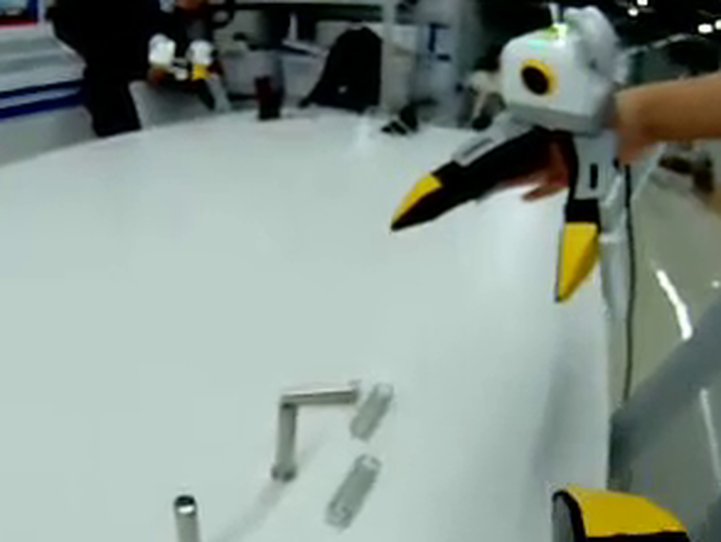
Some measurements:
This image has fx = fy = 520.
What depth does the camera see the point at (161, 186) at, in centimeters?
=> I'd estimate 86.4 centimeters.
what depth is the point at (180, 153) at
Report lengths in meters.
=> Looks like 1.103 meters.
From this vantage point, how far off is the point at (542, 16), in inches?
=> 181.2 inches or so.
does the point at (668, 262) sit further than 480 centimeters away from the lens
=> nope
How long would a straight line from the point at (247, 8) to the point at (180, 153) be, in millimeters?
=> Roughly 1788 millimeters in a straight line.
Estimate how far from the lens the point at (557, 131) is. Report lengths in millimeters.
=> Approximately 350 millimeters.
